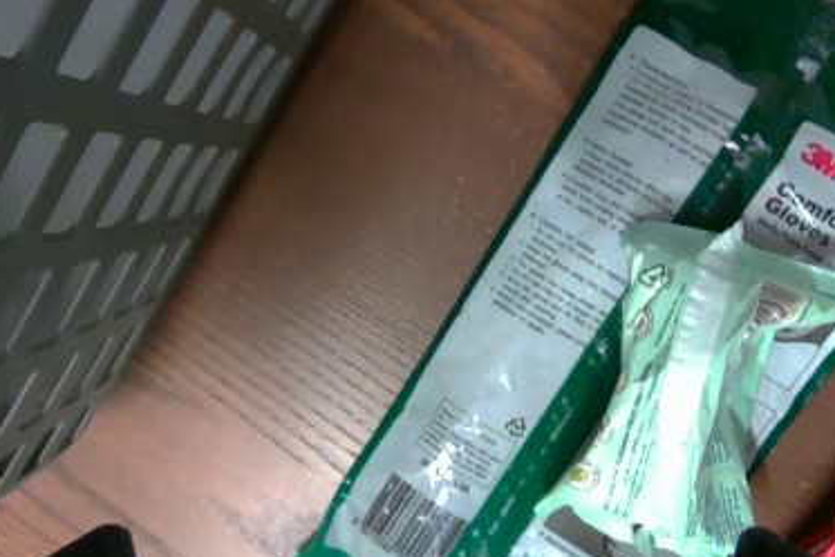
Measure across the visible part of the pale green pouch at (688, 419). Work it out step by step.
Physical span: about 11.5 cm
Opposite edges: (641, 552), (751, 247)
Span in pixels = sqrt((751 - 641)^2 + (552 - 247)^2) = 324 px
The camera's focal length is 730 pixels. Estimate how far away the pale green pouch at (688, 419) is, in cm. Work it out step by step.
Distance from the camera = focal length * physical span / span in pixels = 730 * 11.5 / 324 = 25.9 cm
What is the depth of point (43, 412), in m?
0.230
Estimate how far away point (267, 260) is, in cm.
30.7
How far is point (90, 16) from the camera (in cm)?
12.8
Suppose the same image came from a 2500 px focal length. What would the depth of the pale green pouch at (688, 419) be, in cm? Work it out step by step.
Distance from the camera = focal length * physical span / span in pixels = 2500 * 11.5 / 324 = 88.7 cm
